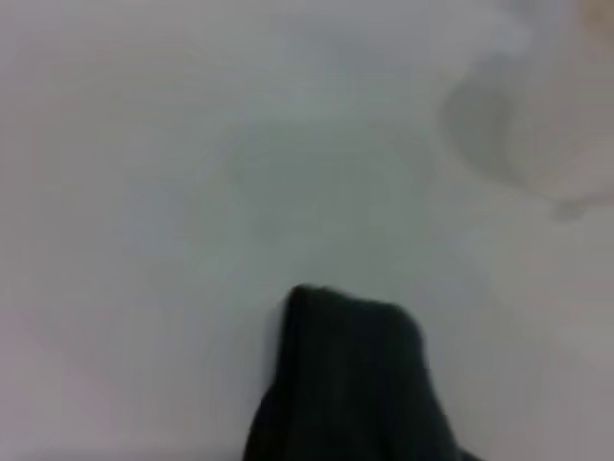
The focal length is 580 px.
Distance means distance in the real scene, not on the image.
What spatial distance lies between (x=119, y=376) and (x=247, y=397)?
0.05 meters

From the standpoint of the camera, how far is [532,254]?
0.26m

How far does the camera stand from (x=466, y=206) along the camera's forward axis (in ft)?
0.89

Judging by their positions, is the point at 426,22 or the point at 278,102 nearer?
the point at 278,102

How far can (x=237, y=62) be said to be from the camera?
0.30 m

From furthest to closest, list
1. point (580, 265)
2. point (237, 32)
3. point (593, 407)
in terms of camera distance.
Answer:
1. point (237, 32)
2. point (580, 265)
3. point (593, 407)

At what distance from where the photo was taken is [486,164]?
11.26 inches

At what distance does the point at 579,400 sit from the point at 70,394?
0.19 m

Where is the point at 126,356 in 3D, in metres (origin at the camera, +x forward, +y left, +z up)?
(0.214, 0.063, -0.045)

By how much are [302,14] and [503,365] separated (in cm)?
21.4

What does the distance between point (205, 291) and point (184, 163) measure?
0.07 metres

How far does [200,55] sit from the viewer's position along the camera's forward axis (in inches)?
11.86

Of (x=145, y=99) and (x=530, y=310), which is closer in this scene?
(x=530, y=310)

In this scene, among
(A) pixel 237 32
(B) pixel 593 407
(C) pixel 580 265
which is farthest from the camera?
(A) pixel 237 32

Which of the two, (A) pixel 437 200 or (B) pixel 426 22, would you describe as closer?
(A) pixel 437 200

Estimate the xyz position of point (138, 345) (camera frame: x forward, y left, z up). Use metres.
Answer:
(0.217, 0.060, -0.041)

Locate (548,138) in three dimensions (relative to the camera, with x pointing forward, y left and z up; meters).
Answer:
(0.300, -0.126, 0.048)

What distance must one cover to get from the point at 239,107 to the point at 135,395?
0.14 meters

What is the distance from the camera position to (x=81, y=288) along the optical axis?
0.740ft

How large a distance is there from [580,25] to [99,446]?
34.5 cm

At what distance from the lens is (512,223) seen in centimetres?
26.9

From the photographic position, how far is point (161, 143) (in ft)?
0.88

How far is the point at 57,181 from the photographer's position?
9.82 inches
